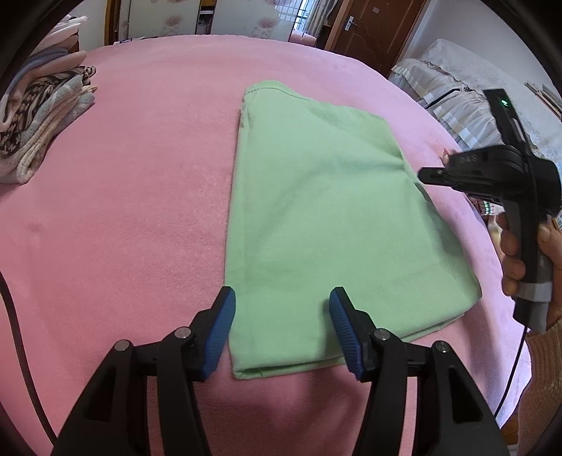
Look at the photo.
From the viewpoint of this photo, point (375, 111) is 36.6 centimeters away.
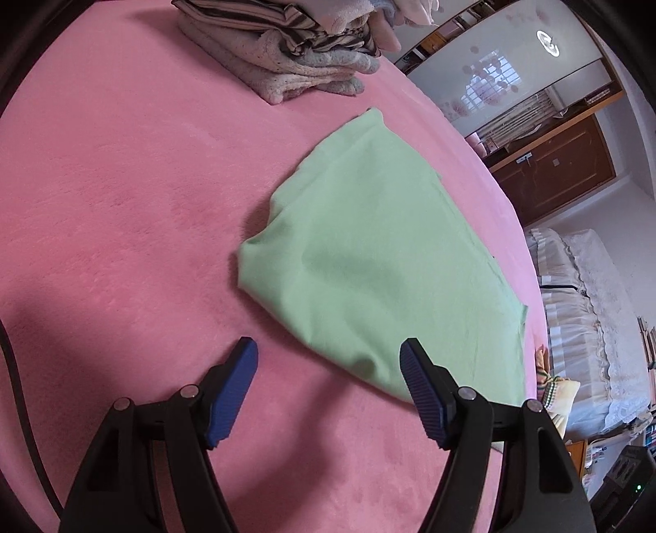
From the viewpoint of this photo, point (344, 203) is 16.5 centimeters away.
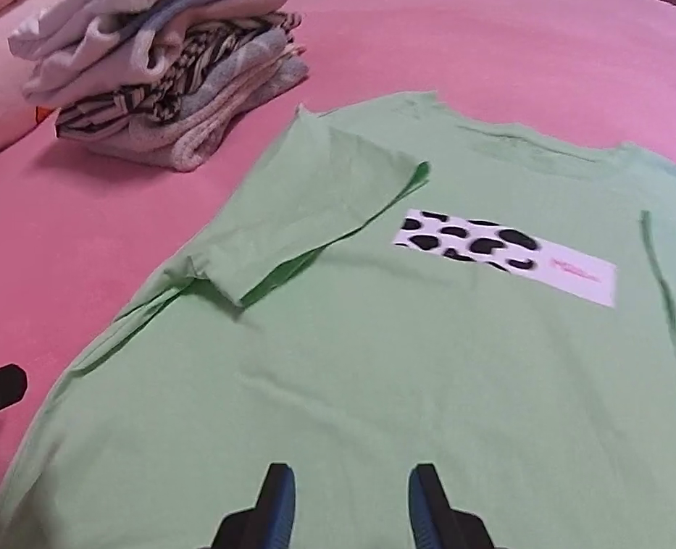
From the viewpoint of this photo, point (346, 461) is 18.8 centimeters away.
